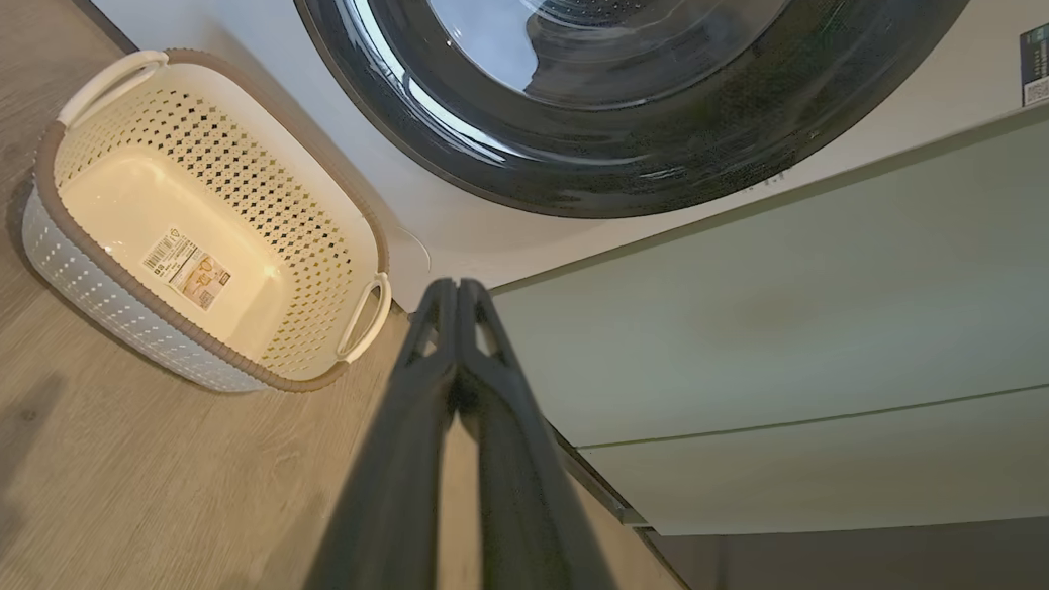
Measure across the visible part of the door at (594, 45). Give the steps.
Physical size ≈ 47.3 cm
Endpoints: (314, 45), (936, 45)
Size in pixels = 936 - 314 = 622 px
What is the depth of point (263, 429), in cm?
52.0
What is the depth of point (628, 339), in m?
0.656
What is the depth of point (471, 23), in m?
0.438
